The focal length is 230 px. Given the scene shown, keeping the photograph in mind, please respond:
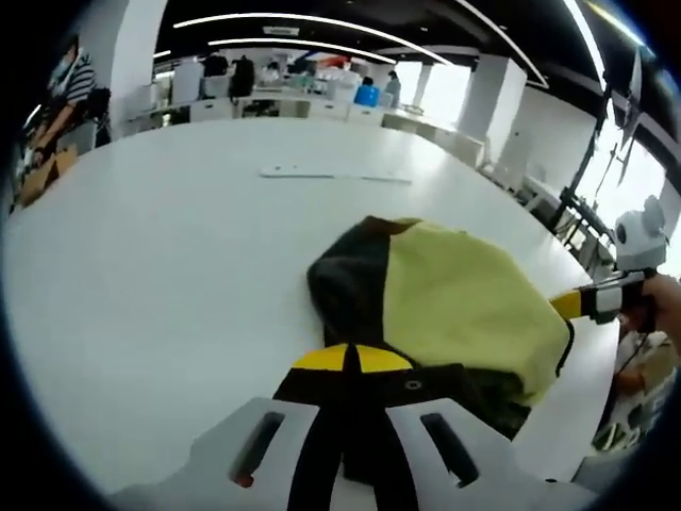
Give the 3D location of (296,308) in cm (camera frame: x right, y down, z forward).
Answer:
(-4.4, 4.6, 17.6)

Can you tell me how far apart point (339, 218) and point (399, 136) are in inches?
28.13

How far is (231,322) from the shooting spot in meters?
0.152

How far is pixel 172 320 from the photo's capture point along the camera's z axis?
136 mm

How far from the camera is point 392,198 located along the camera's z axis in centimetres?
35.5

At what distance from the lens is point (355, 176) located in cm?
39.6

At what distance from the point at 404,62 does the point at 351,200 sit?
668.4 centimetres

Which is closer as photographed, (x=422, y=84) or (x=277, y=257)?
(x=277, y=257)

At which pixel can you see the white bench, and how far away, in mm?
(160, 266), 166 mm

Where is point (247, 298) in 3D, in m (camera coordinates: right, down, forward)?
(-0.085, 0.039, 0.171)

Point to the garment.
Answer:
(447, 309)

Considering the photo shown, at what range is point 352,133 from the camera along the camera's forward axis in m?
0.681

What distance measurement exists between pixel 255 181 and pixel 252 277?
0.194 m

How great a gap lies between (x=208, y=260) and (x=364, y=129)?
789mm

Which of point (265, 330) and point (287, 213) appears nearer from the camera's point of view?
point (265, 330)

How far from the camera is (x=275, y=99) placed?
5.604 feet

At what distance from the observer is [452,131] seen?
249.4 centimetres

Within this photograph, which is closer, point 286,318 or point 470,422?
point 470,422

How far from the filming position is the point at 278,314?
16.7 cm
